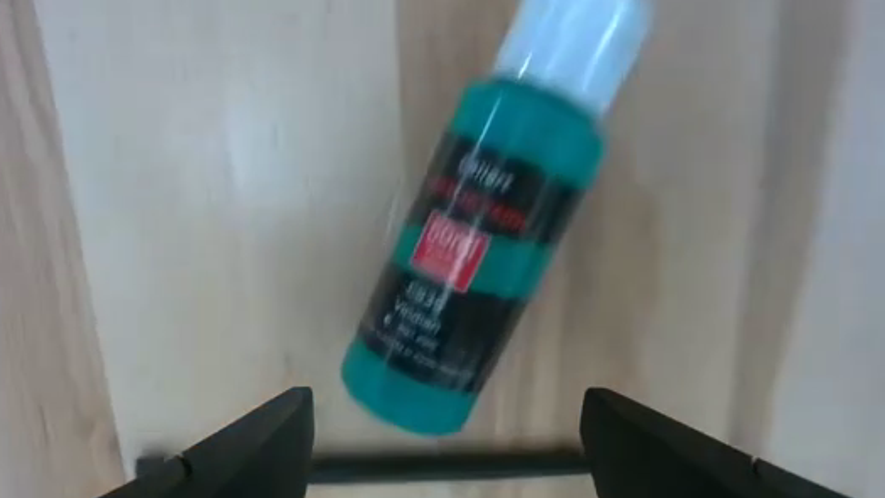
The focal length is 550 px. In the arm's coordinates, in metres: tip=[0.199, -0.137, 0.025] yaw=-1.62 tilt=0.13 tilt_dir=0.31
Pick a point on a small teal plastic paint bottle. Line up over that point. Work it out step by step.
Small teal plastic paint bottle: at (475, 276)
Where the gripper would land: (459, 387)
Gap right in the image ≈ 0.003 m
Gap up in the image ≈ 0.024 m
Image right, in the arm's axes = (cos(yaw), sin(yaw)) = (cos(-1.62), sin(-1.62)) = (-0.049, -0.999)
Image up, in the arm's axes = (-sin(yaw), cos(yaw)) = (0.999, -0.049)
Move = gap right · image right + gap up · image up = 0.003 · (-0.049, -0.999) + 0.024 · (0.999, -0.049) = (0.024, -0.004) m
Target = tip + move = (0.199, -0.137) + (0.024, -0.004) = (0.223, -0.141) m
Length of the move = √(0.024² + (-0.004)²) = 0.024 m
Lined up to begin with (within 0.02 m)? 0.024 ≥ 0.02, so no
